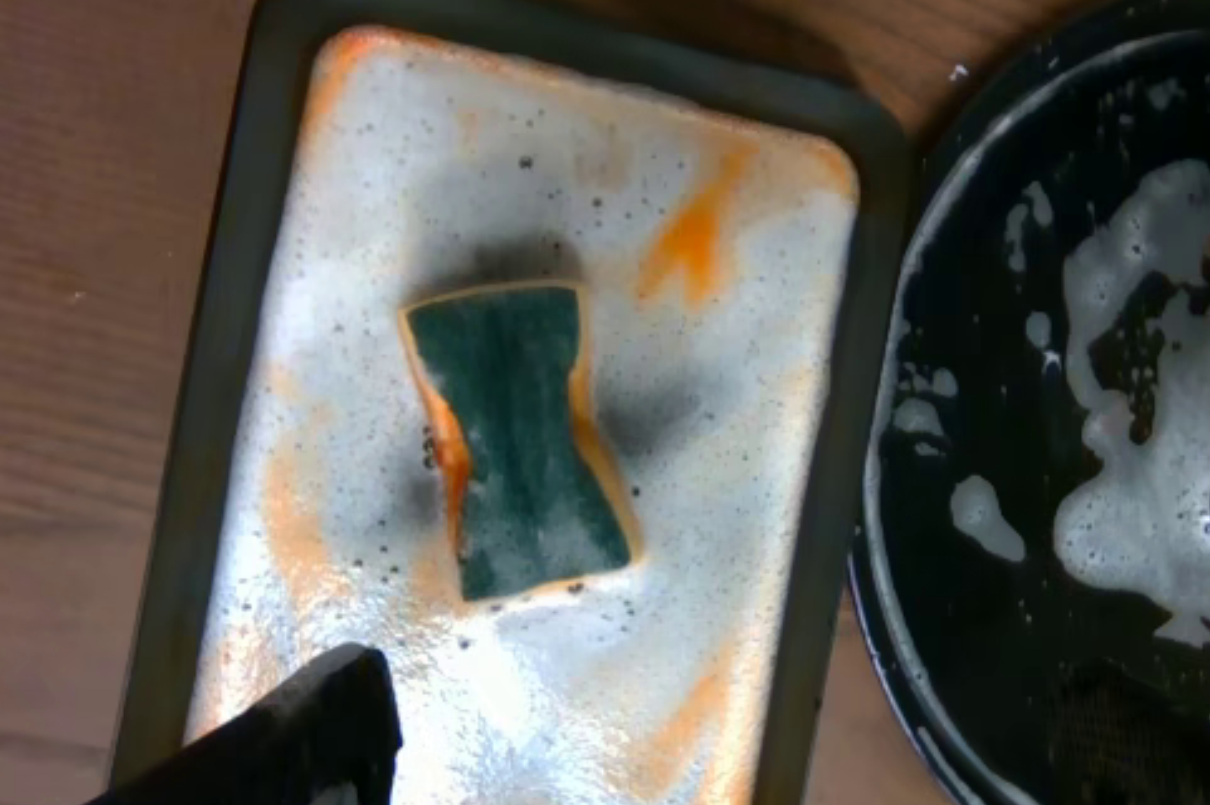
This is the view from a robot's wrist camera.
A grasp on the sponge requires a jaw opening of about 1.9 inches.
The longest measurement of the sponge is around 3.4 inches.
